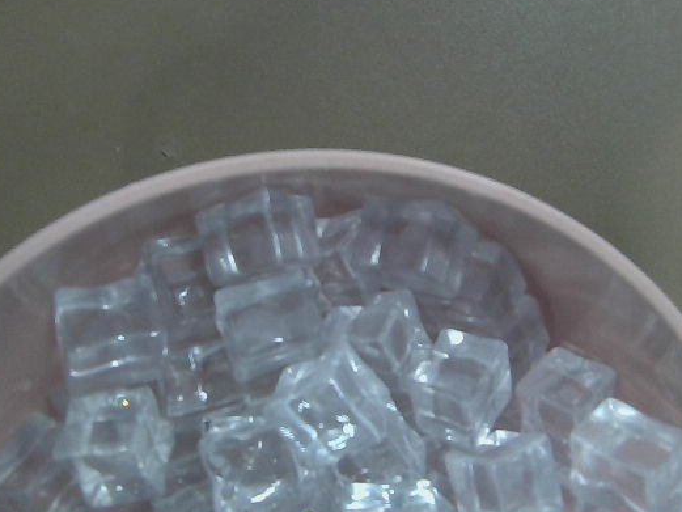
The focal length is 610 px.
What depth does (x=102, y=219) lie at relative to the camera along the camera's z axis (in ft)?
0.387

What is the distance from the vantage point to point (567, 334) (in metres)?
0.165

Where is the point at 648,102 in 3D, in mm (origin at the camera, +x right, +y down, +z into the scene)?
(109, -54, 213)

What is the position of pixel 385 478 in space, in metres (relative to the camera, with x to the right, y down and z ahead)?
(0.012, 0.058, 0.159)

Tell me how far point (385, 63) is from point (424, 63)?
14 mm

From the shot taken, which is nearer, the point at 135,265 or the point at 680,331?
the point at 680,331

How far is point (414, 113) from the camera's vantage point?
0.210 m

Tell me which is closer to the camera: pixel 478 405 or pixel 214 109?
pixel 478 405

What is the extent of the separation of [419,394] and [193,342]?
6.3 centimetres

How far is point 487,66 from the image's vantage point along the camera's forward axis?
208 mm

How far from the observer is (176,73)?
205 millimetres

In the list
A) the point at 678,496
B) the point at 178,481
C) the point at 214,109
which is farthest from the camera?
the point at 214,109

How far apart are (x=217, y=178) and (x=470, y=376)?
0.297 feet

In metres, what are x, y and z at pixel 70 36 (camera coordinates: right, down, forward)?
(-0.090, -0.073, 0.201)

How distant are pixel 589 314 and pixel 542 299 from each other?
0.014m

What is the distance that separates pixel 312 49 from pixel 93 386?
12.7 centimetres

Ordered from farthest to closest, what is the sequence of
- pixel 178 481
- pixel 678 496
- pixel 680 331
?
pixel 178 481
pixel 678 496
pixel 680 331

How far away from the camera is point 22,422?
0.169 metres

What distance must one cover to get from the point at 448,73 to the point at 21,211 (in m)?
0.156

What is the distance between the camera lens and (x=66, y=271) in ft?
0.449

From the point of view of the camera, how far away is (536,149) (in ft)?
0.705

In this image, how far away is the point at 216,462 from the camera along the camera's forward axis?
165 mm

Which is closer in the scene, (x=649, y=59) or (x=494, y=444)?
(x=494, y=444)
